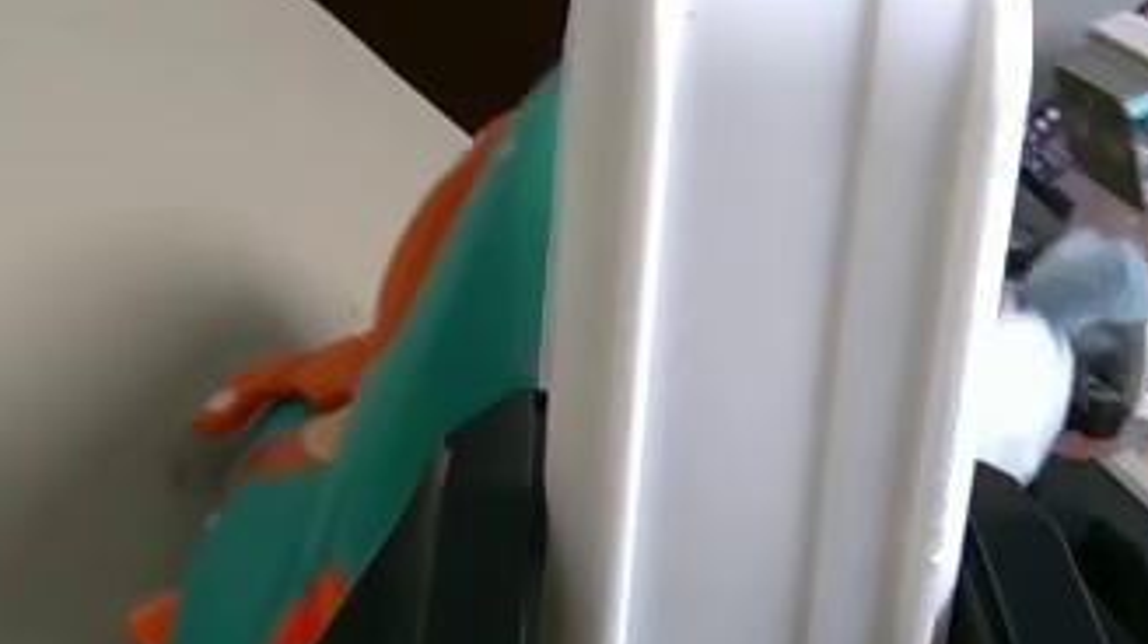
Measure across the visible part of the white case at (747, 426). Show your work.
Real size ≈ 3.0 cm
Edges: (552, 409), (970, 447)
Apparent size = √((970 - 552)² + (447 - 409)²) = 420 px
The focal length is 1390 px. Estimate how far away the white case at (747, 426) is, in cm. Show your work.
Depth = focal length × real size / apparent size = 1390 × 3.0 / 420 = 9.9 cm
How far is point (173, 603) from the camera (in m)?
0.434
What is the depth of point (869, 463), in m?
0.098
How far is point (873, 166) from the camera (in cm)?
9.3
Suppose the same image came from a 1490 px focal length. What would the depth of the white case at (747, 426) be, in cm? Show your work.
Depth = focal length × real size / apparent size = 1490 × 3.0 / 420 = 10.6 cm
